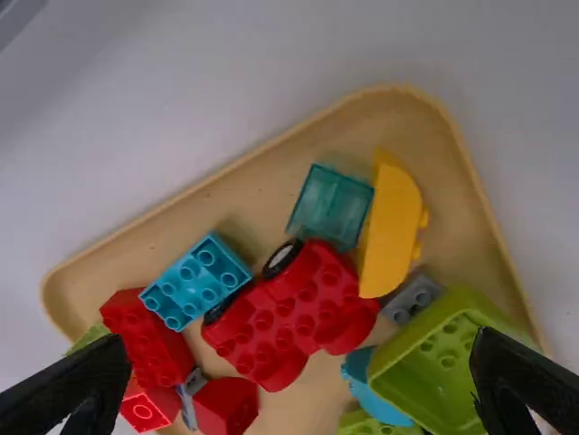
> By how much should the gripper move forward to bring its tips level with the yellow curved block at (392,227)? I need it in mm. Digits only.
67
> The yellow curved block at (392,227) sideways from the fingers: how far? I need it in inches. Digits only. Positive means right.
1.6
